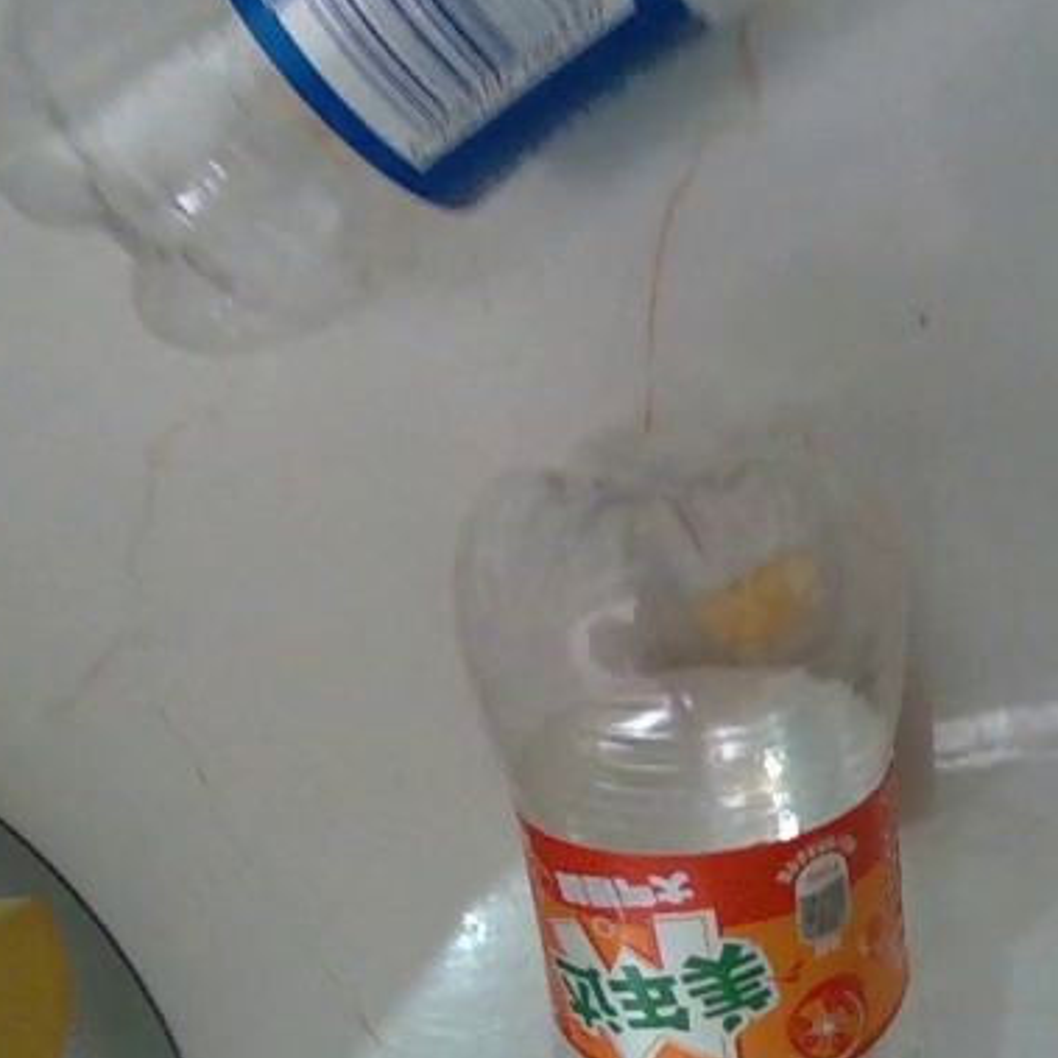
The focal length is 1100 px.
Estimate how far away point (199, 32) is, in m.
0.129
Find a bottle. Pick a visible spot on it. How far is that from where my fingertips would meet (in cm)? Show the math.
Where the fingertips would meet: pixel (599, 959), depth ≈ 9.4 cm
Bottle: pixel (685, 607), depth ≈ 14.4 cm
Forward = object depth - fingertip depth = 14.4 - 9.4 = 5.0 cm
Right of the fingertips ≈ 1.2 cm
Down from the fingertips ≈ -2.8 cm
Straight-line distance = √(forward² + right² + down²) = √(5.0² + 1.2² + (-2.8)²) = 5.9 cm
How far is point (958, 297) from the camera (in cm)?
16.1
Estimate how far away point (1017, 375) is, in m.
0.162
